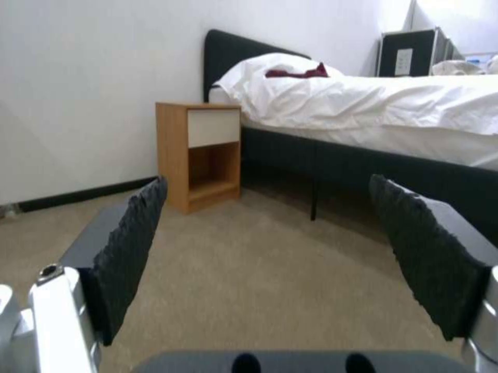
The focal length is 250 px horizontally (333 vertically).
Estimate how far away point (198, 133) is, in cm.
133.0
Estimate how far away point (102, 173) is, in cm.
150.9
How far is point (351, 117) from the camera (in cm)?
115.0
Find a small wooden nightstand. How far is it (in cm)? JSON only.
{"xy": [197, 135], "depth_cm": 133.1}
